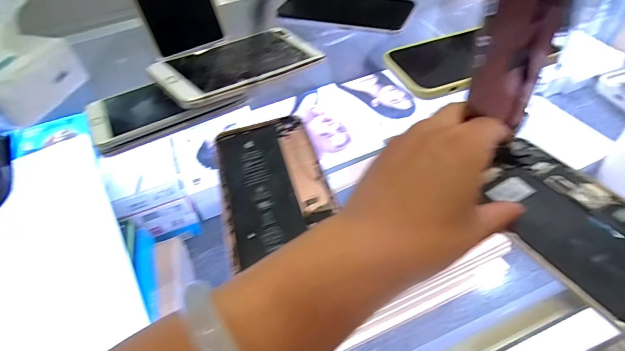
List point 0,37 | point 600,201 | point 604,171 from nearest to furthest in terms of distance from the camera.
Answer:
point 600,201, point 0,37, point 604,171

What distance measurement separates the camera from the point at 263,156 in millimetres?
268

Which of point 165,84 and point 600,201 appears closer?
point 600,201

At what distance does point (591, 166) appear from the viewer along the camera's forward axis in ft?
1.830

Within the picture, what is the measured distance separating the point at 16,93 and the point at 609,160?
73.2 centimetres

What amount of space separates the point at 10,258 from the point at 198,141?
30.7 cm

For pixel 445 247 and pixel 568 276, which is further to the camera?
pixel 568 276

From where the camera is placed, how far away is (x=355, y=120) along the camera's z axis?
0.642 m

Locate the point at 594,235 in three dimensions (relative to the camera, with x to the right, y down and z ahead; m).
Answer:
(0.164, 0.035, 0.213)

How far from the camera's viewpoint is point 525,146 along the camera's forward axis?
26.3 cm

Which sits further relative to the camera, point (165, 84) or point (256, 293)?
point (165, 84)

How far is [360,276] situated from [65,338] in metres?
0.576

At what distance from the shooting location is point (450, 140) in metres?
0.177

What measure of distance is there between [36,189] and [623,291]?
2.320 feet

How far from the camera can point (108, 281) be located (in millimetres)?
628

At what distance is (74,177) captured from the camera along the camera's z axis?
62.6 cm

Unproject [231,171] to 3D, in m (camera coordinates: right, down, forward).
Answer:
(-0.058, -0.003, 0.264)

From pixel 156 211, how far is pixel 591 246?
1.576 feet

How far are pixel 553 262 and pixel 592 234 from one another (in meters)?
0.032

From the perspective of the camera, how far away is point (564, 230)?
0.720 feet

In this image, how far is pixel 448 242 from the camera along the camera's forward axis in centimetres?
17.0

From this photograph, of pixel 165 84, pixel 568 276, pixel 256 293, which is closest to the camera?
pixel 256 293

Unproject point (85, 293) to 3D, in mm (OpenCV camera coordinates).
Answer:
(-365, 190, 590)
